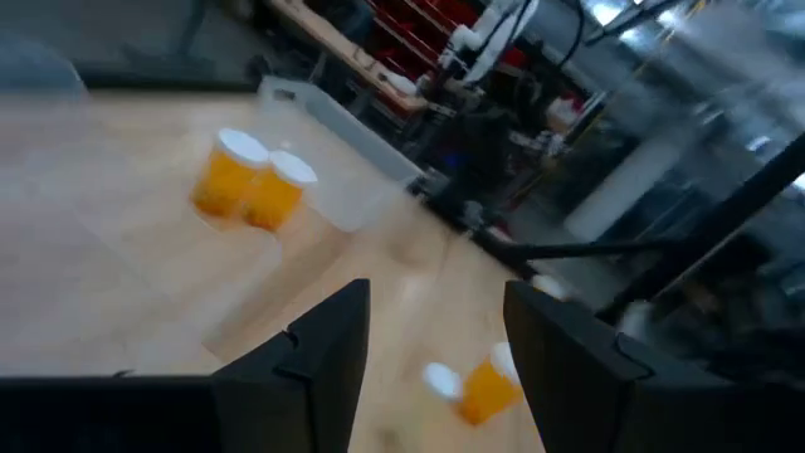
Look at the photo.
In which direction and by how much should the end effector translate sideways to align with the white cap at <292, 169>?
(a) right by 112 mm
(b) left by 112 mm
Answer: b
How far ahead along the tool axis is the white cap at <292, 169> from the TCP?
(a) 129 mm
(b) 63 mm
(c) 263 mm
(d) 31 mm
Answer: c
